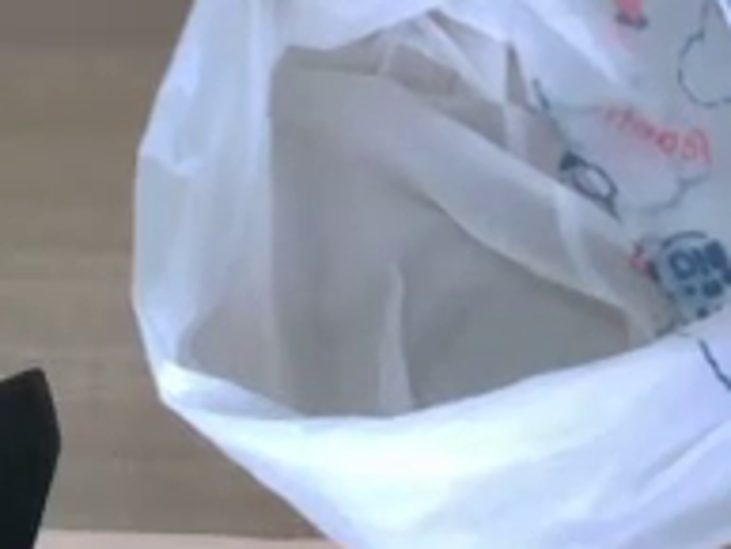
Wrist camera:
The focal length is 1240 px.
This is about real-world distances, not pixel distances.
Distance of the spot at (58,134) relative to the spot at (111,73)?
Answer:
roughly 46 millimetres
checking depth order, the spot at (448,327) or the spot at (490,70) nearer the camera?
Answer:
The spot at (448,327), I think.
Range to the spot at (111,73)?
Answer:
It's about 621 millimetres away.
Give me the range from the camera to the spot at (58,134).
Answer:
592 millimetres, roughly.
